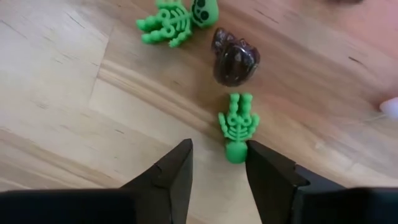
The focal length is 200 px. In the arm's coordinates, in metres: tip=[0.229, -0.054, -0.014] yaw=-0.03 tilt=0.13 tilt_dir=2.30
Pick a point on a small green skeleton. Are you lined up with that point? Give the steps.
Small green skeleton: at (237, 126)
Spot straight below the gripper: (222, 146)
Error right in the picture: about 0.007 m
Error up in the picture: about 0.016 m
Picture right, in the arm's axes = (cos(yaw), sin(yaw)) = (cos(-0.03), sin(-0.03)) = (1.000, -0.030)
Picture up, in the arm's axes = (-sin(yaw), cos(yaw)) = (0.030, 1.000)
Move = error right * picture right + error up * picture up = 0.007 * (1.000, -0.030) + 0.016 * (0.030, 1.000) = (0.007, 0.016) m
Target = tip + move = (0.229, -0.054) + (0.007, 0.016) = (0.236, -0.038) m
Distance to move = sqrt(0.007^2 + 0.016^2) = 0.017 m
Lined up (within 0.02 m)? 0.017 < 0.02, so yes
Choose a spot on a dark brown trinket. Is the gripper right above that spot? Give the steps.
Dark brown trinket: at (235, 61)
Spot straight below the gripper: (222, 146)
Error right in the picture: about 0.004 m
Error up in the picture: about 0.045 m
Picture right, in the arm's axes = (cos(yaw), sin(yaw)) = (cos(-0.03), sin(-0.03)) = (1.000, -0.030)
Picture up, in the arm's axes = (-sin(yaw), cos(yaw)) = (0.030, 1.000)
Move = error right * picture right + error up * picture up = 0.004 * (1.000, -0.030) + 0.045 * (0.030, 1.000) = (0.005, 0.045) m
Target = tip + move = (0.229, -0.054) + (0.005, 0.045) = (0.234, -0.009) m
Distance to move = sqrt(0.005^2 + 0.045^2) = 0.045 m
Lined up (within 0.02 m)? 0.045 >= 0.02, so no
